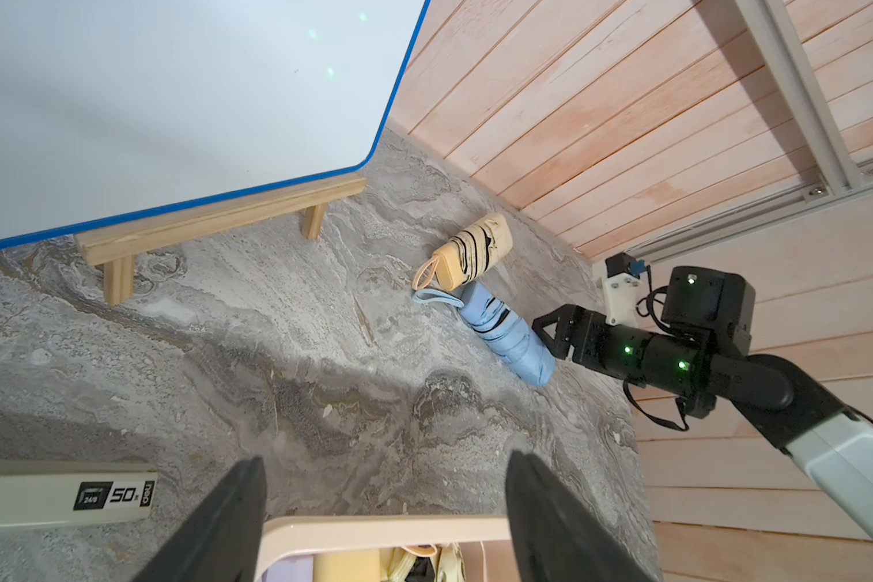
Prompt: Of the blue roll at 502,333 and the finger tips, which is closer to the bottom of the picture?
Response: The finger tips.

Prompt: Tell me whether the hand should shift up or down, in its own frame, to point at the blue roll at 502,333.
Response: Down.

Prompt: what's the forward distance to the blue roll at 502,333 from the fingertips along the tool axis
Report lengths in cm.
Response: 32.7 centimetres.

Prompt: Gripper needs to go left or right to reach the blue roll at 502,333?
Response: Right.

